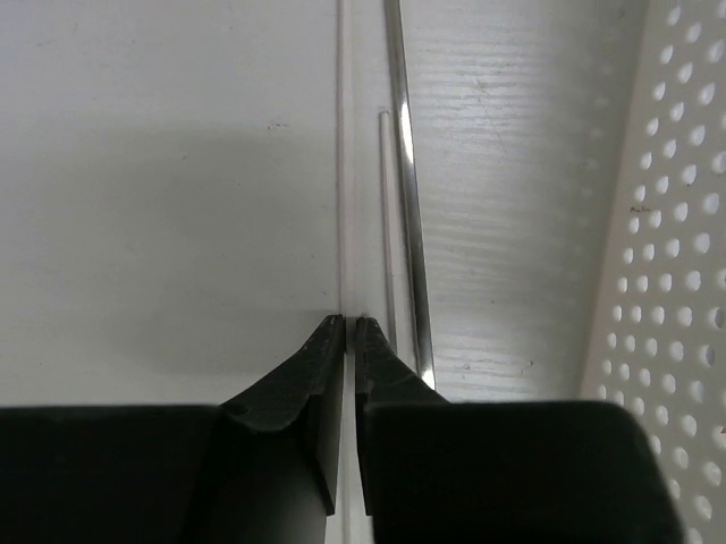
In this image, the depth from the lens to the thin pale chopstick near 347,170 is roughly 13.8 centimeters.
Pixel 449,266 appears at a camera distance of 14.6 centimeters.
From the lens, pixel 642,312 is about 12.3 centimeters away.
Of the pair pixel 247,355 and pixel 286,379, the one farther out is pixel 247,355.
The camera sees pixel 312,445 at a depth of 6.7 centimeters.
